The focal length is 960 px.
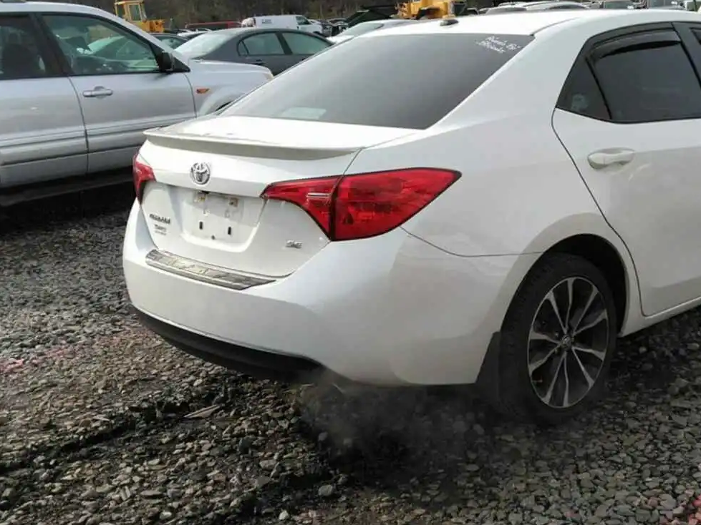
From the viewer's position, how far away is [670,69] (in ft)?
14.4

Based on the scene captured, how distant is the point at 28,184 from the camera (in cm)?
820

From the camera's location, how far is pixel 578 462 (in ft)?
11.9

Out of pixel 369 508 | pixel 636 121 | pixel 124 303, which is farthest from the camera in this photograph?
pixel 124 303

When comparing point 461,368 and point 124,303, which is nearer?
point 461,368

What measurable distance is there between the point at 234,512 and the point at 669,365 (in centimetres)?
223

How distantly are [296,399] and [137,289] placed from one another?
850 millimetres

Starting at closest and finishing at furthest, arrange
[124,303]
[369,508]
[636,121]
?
[369,508] < [636,121] < [124,303]

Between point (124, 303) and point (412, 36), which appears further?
point (124, 303)

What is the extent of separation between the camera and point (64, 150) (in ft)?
27.3

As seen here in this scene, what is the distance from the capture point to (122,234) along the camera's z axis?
26.4 feet

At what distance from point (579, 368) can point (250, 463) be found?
1391 mm

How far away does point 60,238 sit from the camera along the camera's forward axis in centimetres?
796

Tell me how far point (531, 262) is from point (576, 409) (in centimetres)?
73

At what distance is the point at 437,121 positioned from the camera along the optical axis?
3585 mm

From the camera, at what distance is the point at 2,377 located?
196 inches

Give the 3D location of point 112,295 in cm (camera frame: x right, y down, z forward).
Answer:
(-149, 21, 624)

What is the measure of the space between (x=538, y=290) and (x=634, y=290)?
25.5 inches

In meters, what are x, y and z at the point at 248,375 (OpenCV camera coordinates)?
(-0.42, 0.48, 4.07)

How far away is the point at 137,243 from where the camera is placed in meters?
4.21

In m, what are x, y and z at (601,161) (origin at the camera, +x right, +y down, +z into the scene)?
(1.02, -0.41, 3.83)

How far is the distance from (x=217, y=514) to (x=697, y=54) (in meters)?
3.10

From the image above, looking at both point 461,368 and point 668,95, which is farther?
point 668,95
